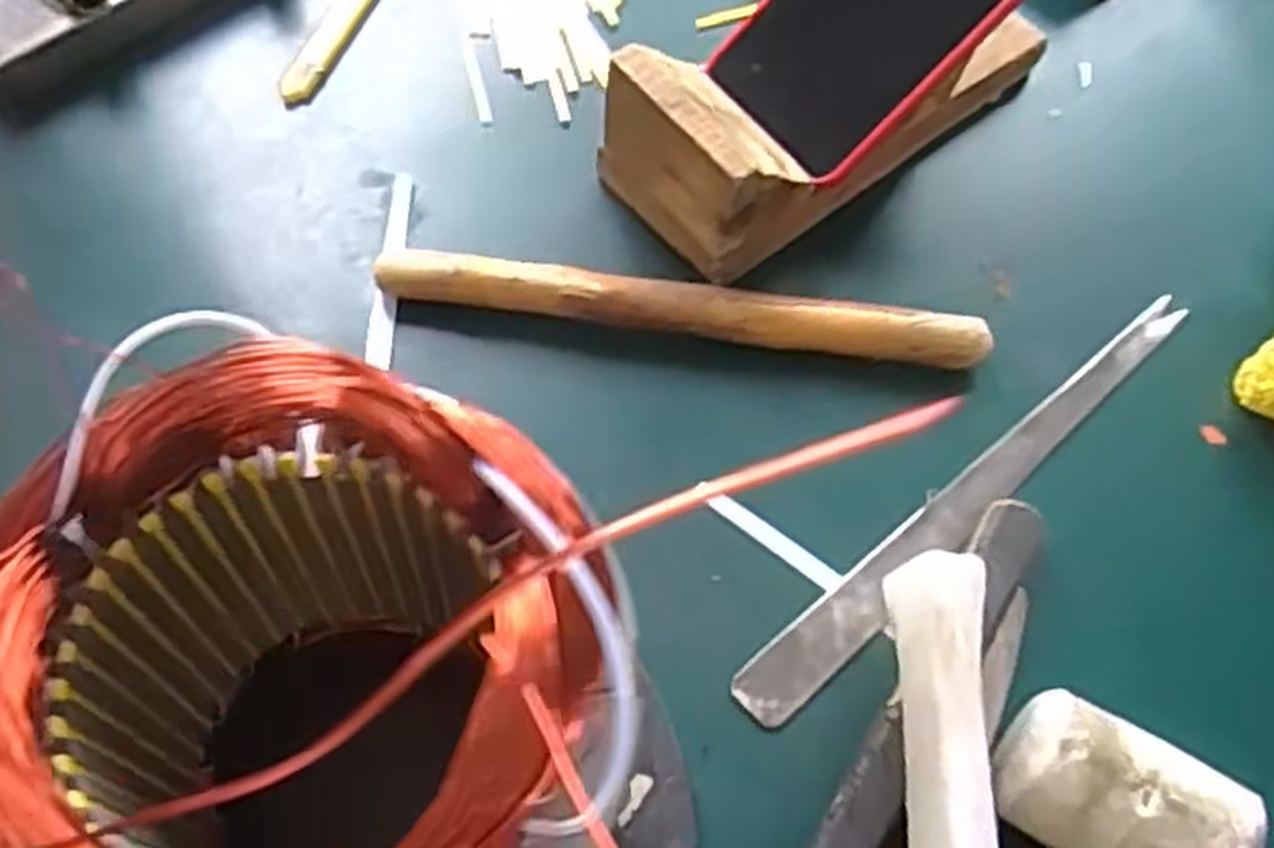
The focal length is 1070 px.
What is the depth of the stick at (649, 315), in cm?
44.5
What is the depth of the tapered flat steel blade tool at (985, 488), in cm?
42.1
